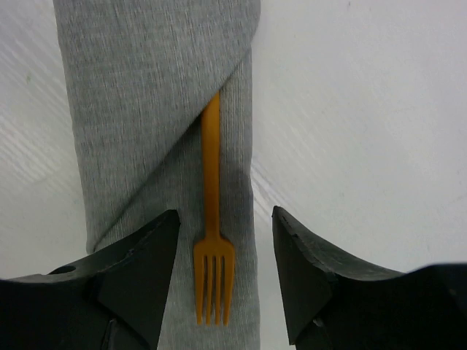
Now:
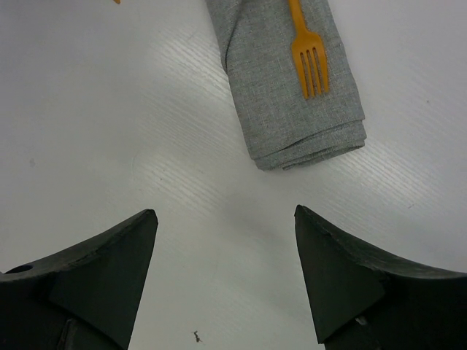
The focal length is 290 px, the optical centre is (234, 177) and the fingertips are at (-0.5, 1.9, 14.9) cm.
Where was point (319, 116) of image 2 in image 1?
[210, 347]
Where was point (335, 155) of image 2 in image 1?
out of view
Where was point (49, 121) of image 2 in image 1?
out of view
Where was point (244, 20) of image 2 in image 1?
[136, 205]
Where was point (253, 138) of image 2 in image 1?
out of view
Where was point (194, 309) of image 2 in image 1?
out of view
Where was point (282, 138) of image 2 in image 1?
out of view
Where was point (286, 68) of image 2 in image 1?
[181, 266]
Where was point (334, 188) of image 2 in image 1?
out of view
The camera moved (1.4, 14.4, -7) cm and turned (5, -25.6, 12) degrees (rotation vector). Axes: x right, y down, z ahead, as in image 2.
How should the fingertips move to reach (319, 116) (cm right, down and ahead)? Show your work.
Same point in image 1: (210, 347)
Lens distortion: small
Corrected for the turn = (210, 347) rotated by (-5, 25.6, -12) degrees = (393, 389)
Shift in y = 389 - 116 = 273 px
Pixels from centre = 389 - 177 = 212 px
Depth = (focal length · move down - pixels from centre · move ahead) / shift = (290 · 14.4 - 212 · (-7)) / 273 = (4176 - (-1484)) / 273 = 5660 / 273 = 20.7 cm
Right of the camera = (x - centre x) · depth / focal length = (319 - 234) · 20.7 / 290 = 6.1 cm
Down from the camera = (y - centre y) · depth / focal length = (116 - 177) · 20.7 / 290 = -4.4 cm
Offset = (right, down, depth) - fingertips = (6.1, -4.4, 20.7) - (-0.5, 1.9, 14.9) = (6.6, -6.3, 5.8) cm
Would the fingertips close on that exact spot? no
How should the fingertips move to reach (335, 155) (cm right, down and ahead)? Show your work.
Same point in image 1: out of view, so can't triangulate
Depth by eye ≈ 21.7 cm
Right of the camera = (x - centre x) · depth / focal length = (335 - 234) · 21.7 / 290 = 7.6 cm
Down from the camera = (y - centre y) · depth / focal length = (155 - 177) · 21.7 / 290 = -1.6 cm
Offset = (right, down, depth) - fingertips = (7.6, -1.6, 21.7) - (-0.5, 1.9, 14.9) = (8.1, -3.5, 6.8) cm
Would the fingertips close on that exact spot? no
